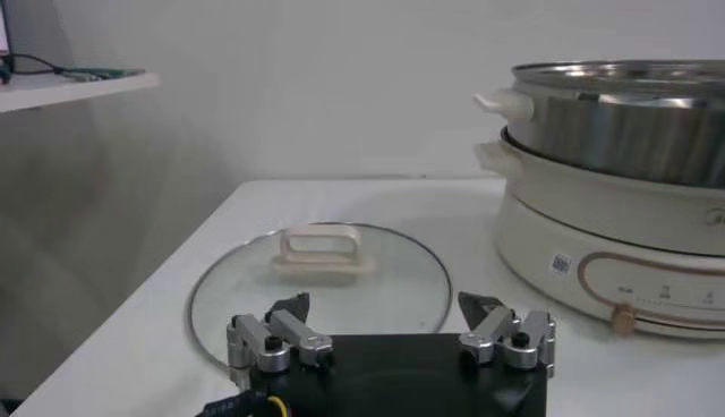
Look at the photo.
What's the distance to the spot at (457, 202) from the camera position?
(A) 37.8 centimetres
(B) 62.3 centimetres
B
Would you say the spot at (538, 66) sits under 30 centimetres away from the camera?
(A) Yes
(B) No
B
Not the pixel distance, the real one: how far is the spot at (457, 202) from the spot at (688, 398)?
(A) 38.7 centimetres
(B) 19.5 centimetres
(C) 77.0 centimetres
A
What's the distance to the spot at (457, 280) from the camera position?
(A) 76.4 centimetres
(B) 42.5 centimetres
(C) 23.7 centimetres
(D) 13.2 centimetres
B
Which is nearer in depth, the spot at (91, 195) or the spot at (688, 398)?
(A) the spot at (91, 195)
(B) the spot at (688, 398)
B
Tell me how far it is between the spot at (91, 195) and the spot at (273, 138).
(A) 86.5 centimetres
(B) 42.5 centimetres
B
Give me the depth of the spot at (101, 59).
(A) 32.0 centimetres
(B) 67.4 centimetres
B
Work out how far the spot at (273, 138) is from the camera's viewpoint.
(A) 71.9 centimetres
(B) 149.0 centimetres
A
